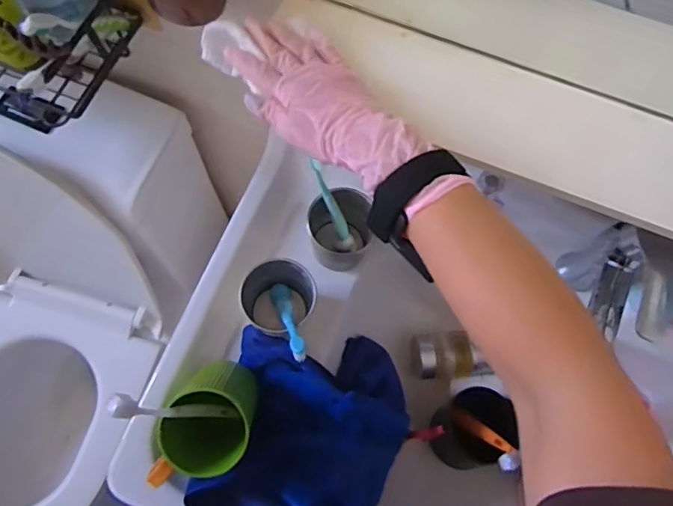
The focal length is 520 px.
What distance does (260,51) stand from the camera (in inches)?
16.93

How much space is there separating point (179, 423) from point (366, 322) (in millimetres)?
274

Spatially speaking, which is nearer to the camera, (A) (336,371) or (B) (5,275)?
(A) (336,371)

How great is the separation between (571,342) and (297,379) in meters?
0.338

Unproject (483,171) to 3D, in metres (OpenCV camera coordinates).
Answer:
(0.144, -0.080, 0.511)

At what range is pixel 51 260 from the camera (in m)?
0.954

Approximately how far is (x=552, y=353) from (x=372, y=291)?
383 millimetres

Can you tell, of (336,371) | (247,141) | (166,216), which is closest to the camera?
(336,371)

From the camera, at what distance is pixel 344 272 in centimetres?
62.3

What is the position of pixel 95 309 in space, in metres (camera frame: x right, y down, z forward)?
(-0.445, 0.104, 0.961)

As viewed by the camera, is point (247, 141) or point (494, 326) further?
point (247, 141)

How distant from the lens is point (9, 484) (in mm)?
985

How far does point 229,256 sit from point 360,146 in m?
0.293

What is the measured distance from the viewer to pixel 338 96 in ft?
1.252

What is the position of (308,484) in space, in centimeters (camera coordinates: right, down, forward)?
(-2.7, 22.4, 50.5)

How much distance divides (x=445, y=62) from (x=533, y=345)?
297 millimetres

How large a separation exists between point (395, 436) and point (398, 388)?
0.211ft

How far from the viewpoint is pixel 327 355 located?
605mm

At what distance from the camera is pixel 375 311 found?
2.163ft

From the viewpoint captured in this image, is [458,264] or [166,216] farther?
[166,216]

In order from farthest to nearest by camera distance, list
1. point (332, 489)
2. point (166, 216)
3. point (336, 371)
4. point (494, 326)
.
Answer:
point (166, 216)
point (336, 371)
point (332, 489)
point (494, 326)

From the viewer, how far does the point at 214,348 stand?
574mm

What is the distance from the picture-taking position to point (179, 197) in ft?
2.550
